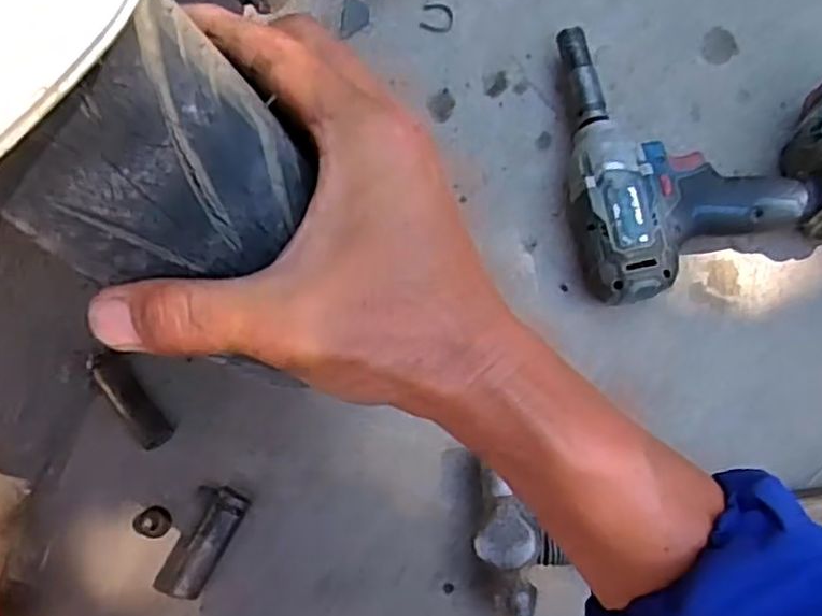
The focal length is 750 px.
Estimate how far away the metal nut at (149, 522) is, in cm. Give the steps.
Endpoints: (132, 521), (172, 521)
Real size ~ 2.9 cm
Apparent size = 172 - 132 = 40 px
Distance from the camera = focal length * real size / apparent size = 750 * 2.9 / 40 = 54.4 cm
